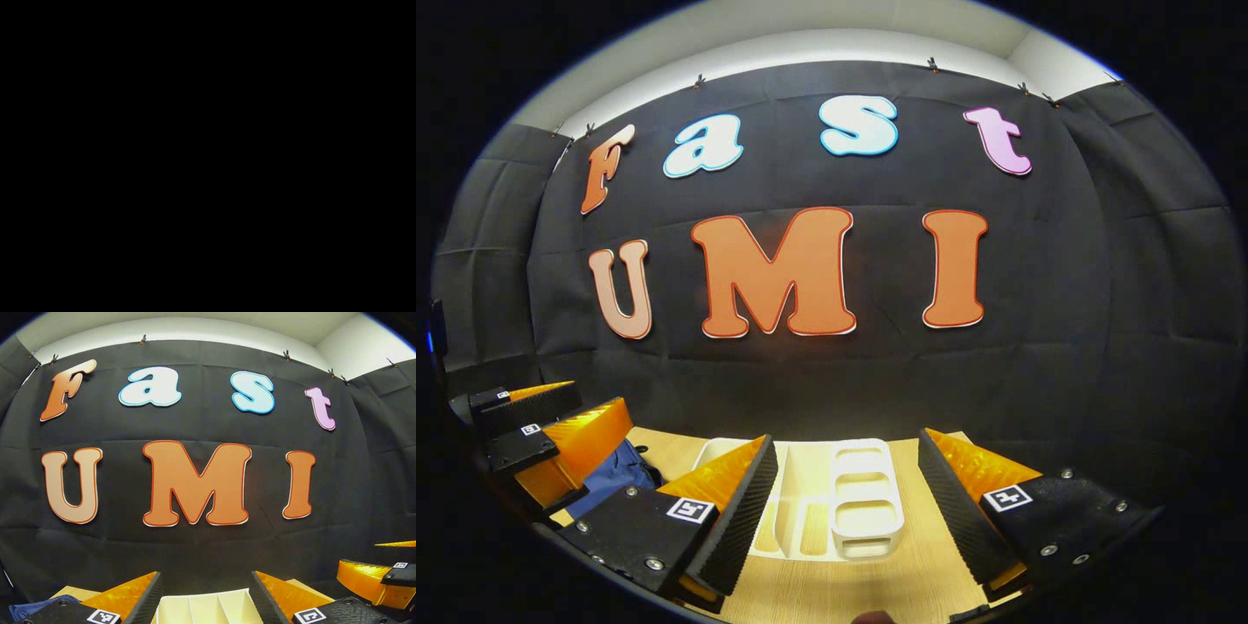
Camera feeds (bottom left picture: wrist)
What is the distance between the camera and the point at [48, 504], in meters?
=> The depth is 0.505 m.
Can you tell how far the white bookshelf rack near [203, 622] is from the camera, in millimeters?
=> Estimated at 360 mm.
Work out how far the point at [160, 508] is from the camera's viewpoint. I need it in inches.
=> 22.2 in.
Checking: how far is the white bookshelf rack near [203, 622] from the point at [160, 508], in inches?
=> approx 18.0 in
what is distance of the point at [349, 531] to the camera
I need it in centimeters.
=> Roughly 73.2 cm.
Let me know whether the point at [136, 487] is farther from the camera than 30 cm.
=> Yes.
